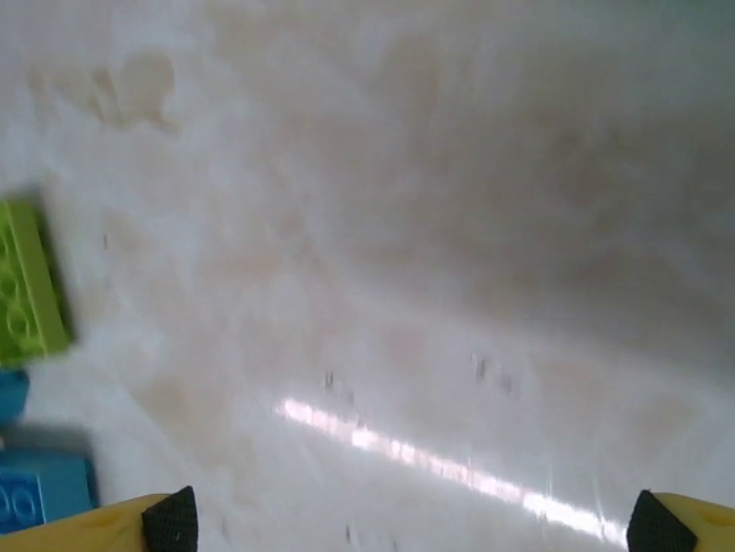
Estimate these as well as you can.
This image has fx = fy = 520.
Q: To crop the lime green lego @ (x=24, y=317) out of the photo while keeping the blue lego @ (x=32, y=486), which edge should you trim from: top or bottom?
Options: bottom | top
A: top
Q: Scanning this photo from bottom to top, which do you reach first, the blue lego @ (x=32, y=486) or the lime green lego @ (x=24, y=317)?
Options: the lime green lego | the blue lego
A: the blue lego
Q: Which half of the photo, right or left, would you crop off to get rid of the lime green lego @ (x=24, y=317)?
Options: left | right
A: left
